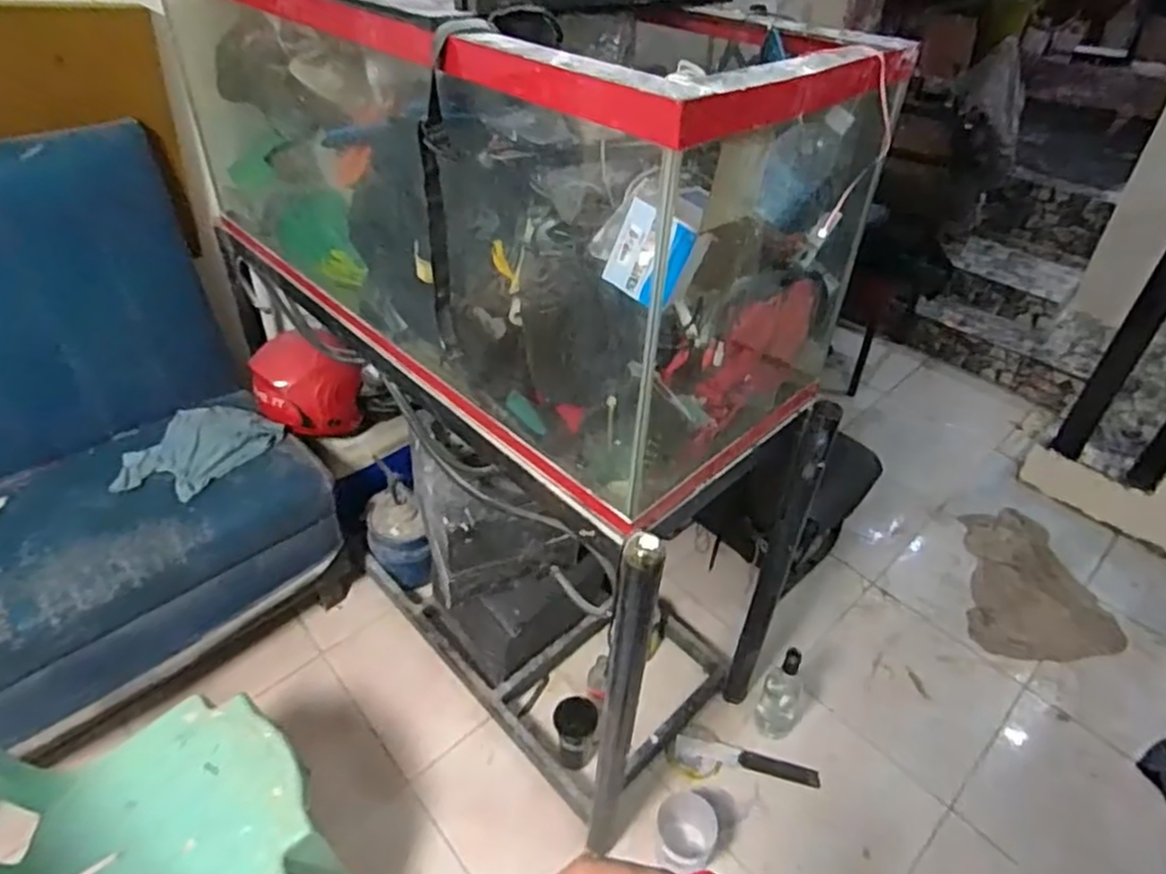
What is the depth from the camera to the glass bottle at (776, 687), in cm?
150.4
